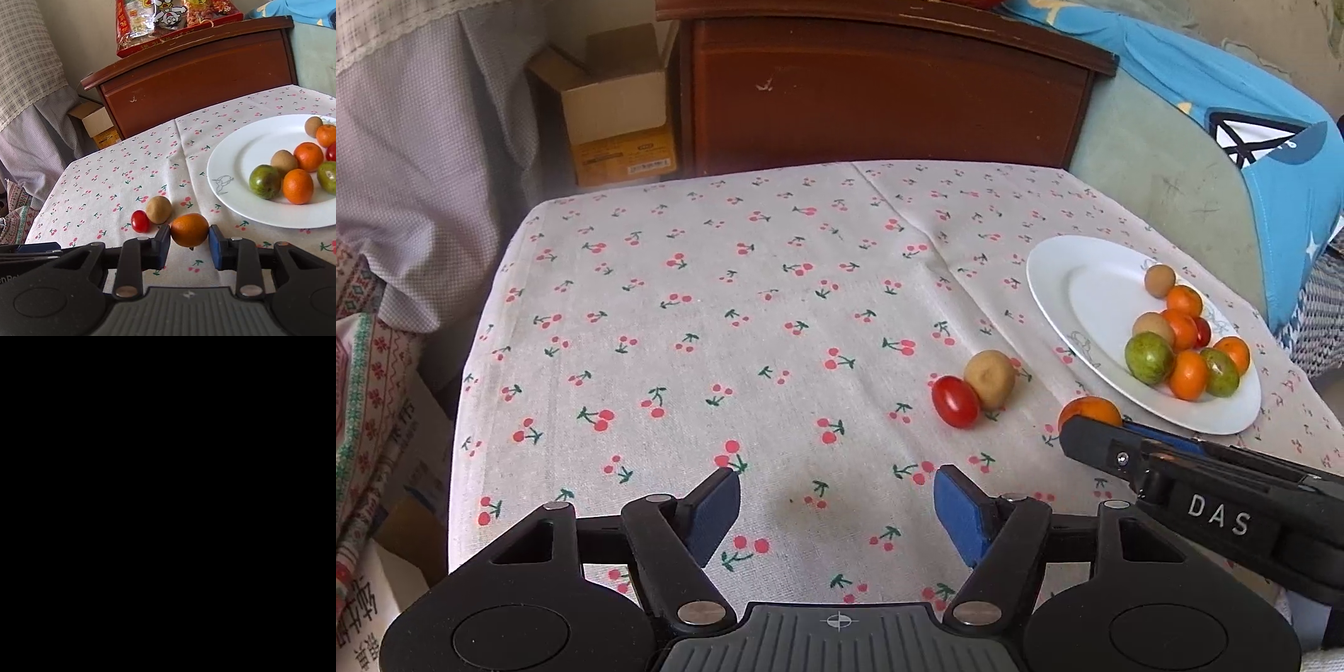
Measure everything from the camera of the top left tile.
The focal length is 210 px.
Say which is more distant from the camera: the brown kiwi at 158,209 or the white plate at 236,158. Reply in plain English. Depth comparison of the brown kiwi at 158,209 and the white plate at 236,158: the farther is the white plate.
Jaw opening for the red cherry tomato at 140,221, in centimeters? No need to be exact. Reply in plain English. The true width of the red cherry tomato at 140,221 is 2 cm.
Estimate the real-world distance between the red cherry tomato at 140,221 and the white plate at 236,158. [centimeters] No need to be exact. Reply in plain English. A straight line from the red cherry tomato at 140,221 to the white plate at 236,158 would be 13 cm long.
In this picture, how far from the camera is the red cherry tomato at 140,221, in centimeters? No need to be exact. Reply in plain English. In this image, the depth of the red cherry tomato at 140,221 is roughly 20 cm.
